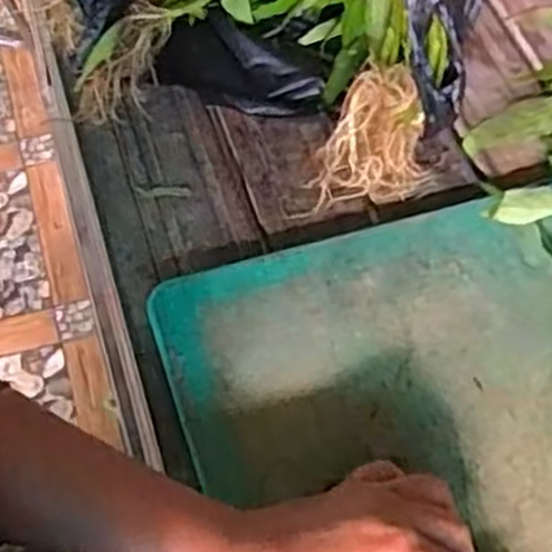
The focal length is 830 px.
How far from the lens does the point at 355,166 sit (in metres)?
0.569

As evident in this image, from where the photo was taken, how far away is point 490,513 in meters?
0.478

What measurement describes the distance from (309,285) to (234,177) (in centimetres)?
10.4

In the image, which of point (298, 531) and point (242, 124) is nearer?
point (298, 531)

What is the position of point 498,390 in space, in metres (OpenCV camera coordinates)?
(0.124, 0.064, 0.511)

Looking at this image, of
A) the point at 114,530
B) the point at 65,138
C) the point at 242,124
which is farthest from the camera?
the point at 65,138

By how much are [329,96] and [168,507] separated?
0.318 metres

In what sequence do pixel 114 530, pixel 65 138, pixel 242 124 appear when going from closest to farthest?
1. pixel 114 530
2. pixel 242 124
3. pixel 65 138

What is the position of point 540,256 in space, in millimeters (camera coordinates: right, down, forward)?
(161, -14, 552)

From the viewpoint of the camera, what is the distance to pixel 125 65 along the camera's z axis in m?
0.577

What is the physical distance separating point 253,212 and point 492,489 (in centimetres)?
22.2

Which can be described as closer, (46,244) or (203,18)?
(203,18)

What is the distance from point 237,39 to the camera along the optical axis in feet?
1.989

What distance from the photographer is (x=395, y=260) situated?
1.786ft

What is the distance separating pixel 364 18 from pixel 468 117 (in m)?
0.105

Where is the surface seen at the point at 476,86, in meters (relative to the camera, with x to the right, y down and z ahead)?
(0.142, -0.138, 0.627)

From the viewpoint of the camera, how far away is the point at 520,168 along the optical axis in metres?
0.605

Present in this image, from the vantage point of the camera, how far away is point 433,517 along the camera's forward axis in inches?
16.94

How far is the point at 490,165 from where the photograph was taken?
609 millimetres

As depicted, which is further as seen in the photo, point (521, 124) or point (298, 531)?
point (521, 124)

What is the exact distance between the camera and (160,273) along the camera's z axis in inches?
21.27

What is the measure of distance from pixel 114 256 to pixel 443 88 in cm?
24.8

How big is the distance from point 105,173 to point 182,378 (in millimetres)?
168
